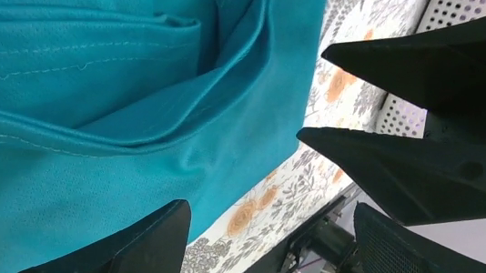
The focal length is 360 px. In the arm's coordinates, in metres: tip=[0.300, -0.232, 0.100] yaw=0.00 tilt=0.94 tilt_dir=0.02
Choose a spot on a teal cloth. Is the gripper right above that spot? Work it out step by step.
Teal cloth: at (150, 65)
Spot straight below the gripper: (170, 147)
Offset right in the image ≈ 0.008 m (as if seen from straight overhead; perspective puts the point's pixel left of the landing spot)
Offset up in the image ≈ 0.037 m
Image right, in the arm's axes = (cos(yaw), sin(yaw)) = (cos(0.00), sin(0.00)) = (1.000, 0.000)
Image up, in the arm's axes = (-sin(yaw), cos(yaw)) = (0.000, 1.000)
Move = offset right × image right + offset up × image up = 0.008 × (1.000, 0.000) + 0.037 × (0.000, 1.000) = (0.008, 0.037) m
Target = tip + move = (0.300, -0.232) + (0.008, 0.037) = (0.308, -0.195) m
Length of the move = √(0.008² + 0.037²) = 0.038 m
Lined up (within 0.02 m)? 0.038 ≥ 0.02, so no
